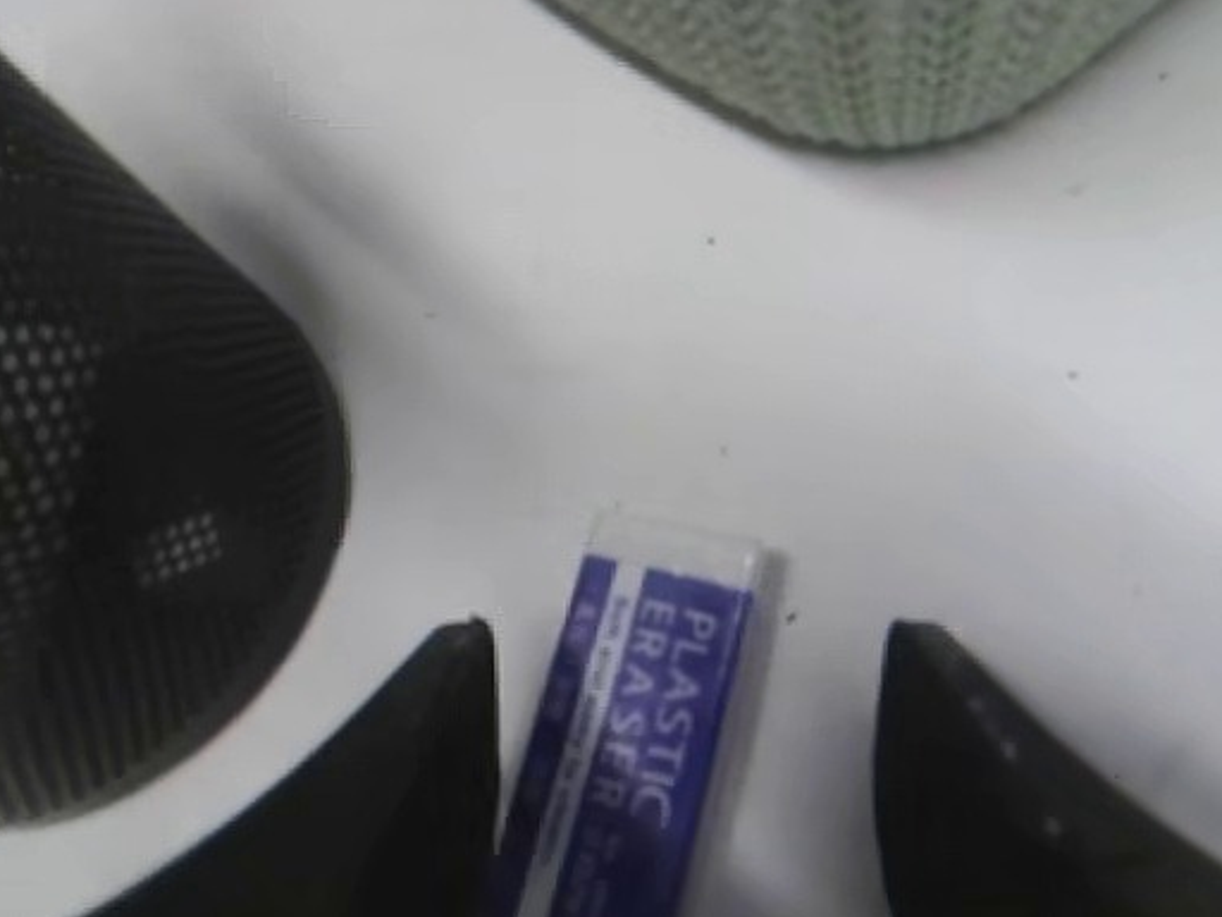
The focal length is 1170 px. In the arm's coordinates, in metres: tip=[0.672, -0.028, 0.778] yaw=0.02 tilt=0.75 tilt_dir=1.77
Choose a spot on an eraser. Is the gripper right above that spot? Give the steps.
Eraser: pixel (631, 765)
Spot straight below the gripper: (683, 737)
Gap right in the picture ~ -0.004 m
Gap up in the picture ~ -0.003 m
Picture right, in the arm's axes = (cos(yaw), sin(yaw)) = (cos(0.02), sin(0.02)) = (1.000, 0.020)
Picture up, in the arm's axes = (-sin(yaw), cos(yaw)) = (-0.020, 1.000)
Move = gap right * picture right + gap up * picture up = -0.004 * (1.000, 0.020) + (-0.003) * (-0.020, 1.000) = (-0.004, -0.003) m
New position = tip + move = (0.672, -0.028) + (-0.004, -0.003) = (0.668, -0.031) m
Length of the move = sqrt((-0.004)**2 + (-0.003)**2) = 0.005 m
Lined up (within 0.02 m)? 0.005 < 0.02, so yes
